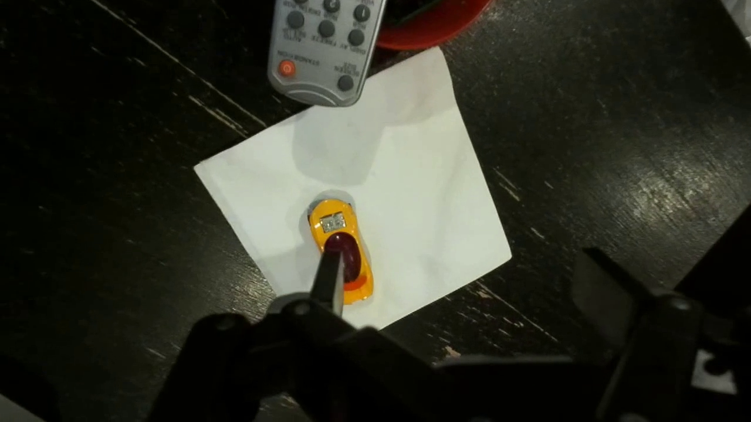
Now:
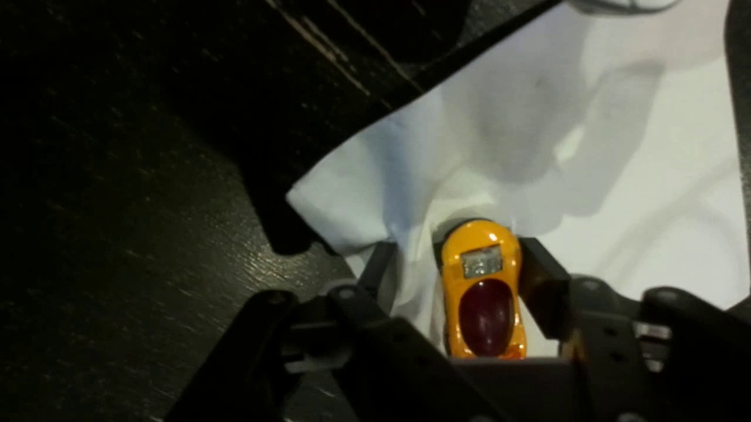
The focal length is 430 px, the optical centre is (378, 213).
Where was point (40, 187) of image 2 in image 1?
[78, 201]
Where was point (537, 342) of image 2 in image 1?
[384, 282]
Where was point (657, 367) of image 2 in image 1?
on the gripper
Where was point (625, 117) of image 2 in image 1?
[405, 142]
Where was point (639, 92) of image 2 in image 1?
[410, 128]
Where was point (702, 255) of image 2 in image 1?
[478, 220]
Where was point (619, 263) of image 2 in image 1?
[425, 228]
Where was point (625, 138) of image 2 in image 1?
[409, 153]
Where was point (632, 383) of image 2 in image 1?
on the gripper
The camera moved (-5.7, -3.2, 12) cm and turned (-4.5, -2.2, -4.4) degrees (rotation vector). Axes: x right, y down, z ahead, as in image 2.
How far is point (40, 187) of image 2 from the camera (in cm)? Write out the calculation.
Match in image 1: (78, 201)
Lens distortion: small
Without the rotation = (78, 201) rotated by (4.5, 2.2, 4.4) degrees = (103, 146)
Parallax in x = 103 - 40 = 63 px
Pixels from centre = 103 - 378 = -275 px
Depth = (focal length * move right - pixels from centre * move ahead) / parallax = (430 * (-5.7) - (-275) * 12) / 63 = (-2451 - (-3300)) / 63 = 849 / 63 = 13.5 cm
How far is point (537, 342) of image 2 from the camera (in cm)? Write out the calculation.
Match in image 1: (384, 282)
Lens distortion: small
Without the rotation = (384, 282) rotated by (4.5, 2.2, 4.4) degrees = (396, 249)
Parallax in x = 396 - 537 = -141 px
Pixels from centre = 396 - 378 = 18 px
Depth = (focal length * move right - pixels from centre * move ahead) / parallax = (430 * (-5.7) - 18 * 12) / (-141) = (-2451 - 216) / (-141) = -2667 / (-141) = 18.9 cm
